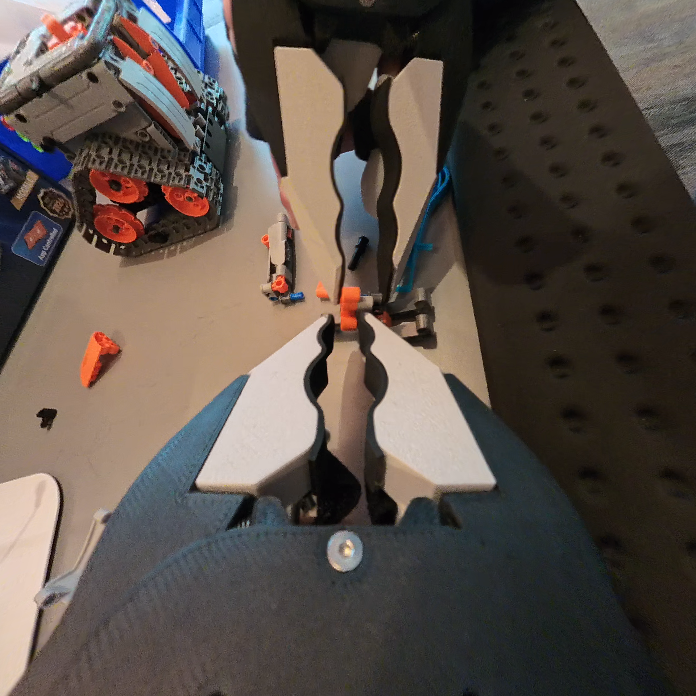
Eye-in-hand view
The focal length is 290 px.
**Question:** Tell me which of the point at (548, 463) and the point at (650, 115) is more distant from the lens.
**Answer:** the point at (650, 115)

**Question:** I'm trying to tell which is farther from the camera, the point at (286, 306) or the point at (588, 323).
**Answer:** the point at (286, 306)

**Question:** How much depth separates the point at (378, 421) from the point at (107, 290)? Round it.
**Answer:** 20 centimeters

**Question:** Check whether the distance from the camera to the point at (391, 503) is below 30 centimeters.
**Answer:** yes

